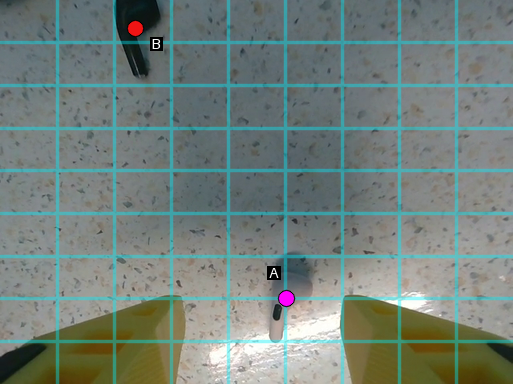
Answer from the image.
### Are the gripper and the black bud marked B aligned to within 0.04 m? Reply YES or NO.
NO

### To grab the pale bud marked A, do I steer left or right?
right

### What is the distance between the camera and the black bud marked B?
around 0.122 m

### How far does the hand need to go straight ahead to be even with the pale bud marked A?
around 0.027 m

